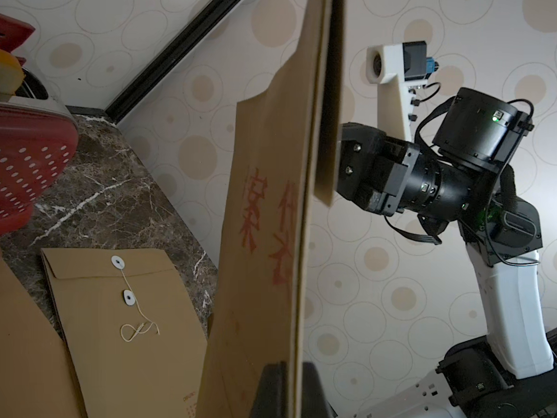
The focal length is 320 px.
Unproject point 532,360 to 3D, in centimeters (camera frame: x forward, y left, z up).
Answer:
(38.0, -30.0, -16.6)

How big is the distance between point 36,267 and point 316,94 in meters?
0.50

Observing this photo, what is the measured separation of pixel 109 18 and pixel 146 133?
29.7 centimetres

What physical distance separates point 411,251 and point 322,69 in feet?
2.46

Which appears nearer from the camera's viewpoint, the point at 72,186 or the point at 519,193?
the point at 72,186

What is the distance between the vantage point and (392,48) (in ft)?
0.92

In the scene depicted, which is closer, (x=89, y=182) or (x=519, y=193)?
(x=89, y=182)

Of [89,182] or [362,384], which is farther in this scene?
[362,384]

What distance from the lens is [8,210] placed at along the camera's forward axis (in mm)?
391

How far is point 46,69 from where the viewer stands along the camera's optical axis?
591 mm

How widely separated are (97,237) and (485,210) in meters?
0.56

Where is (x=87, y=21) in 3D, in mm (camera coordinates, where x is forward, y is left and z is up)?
(558, 330, 304)

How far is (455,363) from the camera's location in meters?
0.45

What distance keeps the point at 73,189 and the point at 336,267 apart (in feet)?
1.89

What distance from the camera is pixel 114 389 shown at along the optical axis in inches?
17.10

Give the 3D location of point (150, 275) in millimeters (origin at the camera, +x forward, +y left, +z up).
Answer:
(594, 228, -111)

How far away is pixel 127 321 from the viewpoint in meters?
0.51

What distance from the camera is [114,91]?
0.78 metres

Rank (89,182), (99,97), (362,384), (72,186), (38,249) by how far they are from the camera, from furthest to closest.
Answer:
(362,384) > (99,97) > (89,182) > (72,186) > (38,249)

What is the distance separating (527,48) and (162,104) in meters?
0.82

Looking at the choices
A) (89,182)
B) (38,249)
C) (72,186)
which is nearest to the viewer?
(38,249)

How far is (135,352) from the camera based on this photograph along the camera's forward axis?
1.605 ft

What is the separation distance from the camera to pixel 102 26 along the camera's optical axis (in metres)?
0.59
